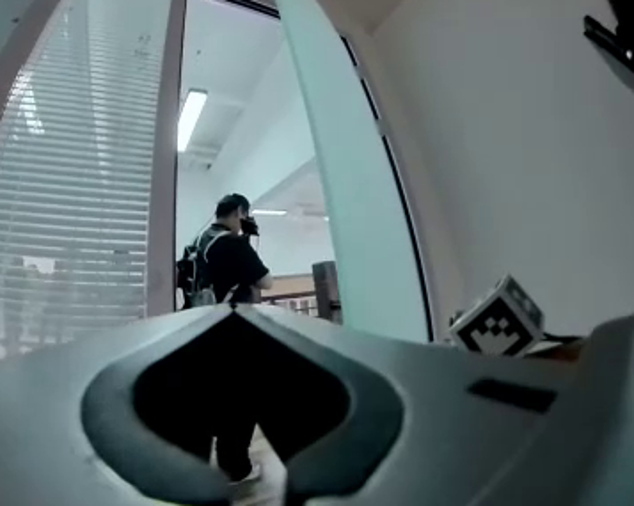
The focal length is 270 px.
Would you say the spot at pixel (x=450, y=61) or the spot at pixel (x=95, y=39) is farther from the camera?
the spot at pixel (x=450, y=61)
Let me check the distance from the spot at pixel (x=87, y=100) to the spot at pixel (x=55, y=123).
4.0 inches
Give the depth of the spot at pixel (x=244, y=39) relative to the camera.
81.6 inches
